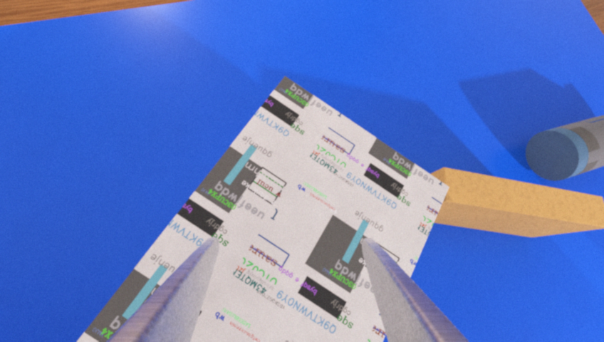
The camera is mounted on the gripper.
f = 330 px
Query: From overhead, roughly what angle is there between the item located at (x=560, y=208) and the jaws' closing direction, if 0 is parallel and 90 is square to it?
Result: 6 deg.
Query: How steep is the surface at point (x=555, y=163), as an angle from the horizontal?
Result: 90 deg.
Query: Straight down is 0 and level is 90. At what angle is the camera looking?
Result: 22 deg.
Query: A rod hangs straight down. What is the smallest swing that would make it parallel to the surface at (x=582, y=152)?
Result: 75 deg.
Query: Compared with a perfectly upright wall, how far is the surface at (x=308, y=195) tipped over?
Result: 90 deg.
